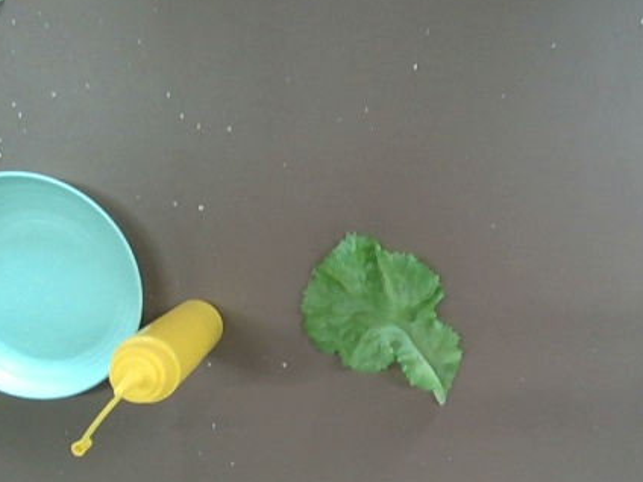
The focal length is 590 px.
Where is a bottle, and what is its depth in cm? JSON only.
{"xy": [152, 363], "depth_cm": 38.5}
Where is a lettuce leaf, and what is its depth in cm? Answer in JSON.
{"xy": [372, 297], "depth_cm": 51.6}
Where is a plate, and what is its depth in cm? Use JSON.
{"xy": [25, 272], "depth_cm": 51.9}
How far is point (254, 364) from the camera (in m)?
0.54
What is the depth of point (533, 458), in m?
0.56
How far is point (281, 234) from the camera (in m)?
0.51
